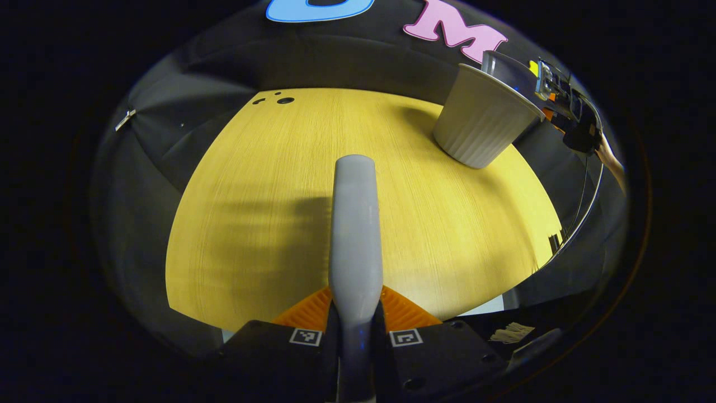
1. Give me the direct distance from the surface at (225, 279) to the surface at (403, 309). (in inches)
Roughly 9.1 inches.
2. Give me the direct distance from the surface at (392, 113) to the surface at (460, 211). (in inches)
Roughly 14.4 inches.
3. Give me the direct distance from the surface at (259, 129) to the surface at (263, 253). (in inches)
Roughly 13.0 inches.
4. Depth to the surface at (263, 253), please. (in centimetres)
Depth: 21.0 centimetres.
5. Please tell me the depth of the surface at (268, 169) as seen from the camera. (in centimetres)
Depth: 28.6 centimetres.
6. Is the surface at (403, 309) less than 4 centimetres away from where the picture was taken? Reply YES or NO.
NO
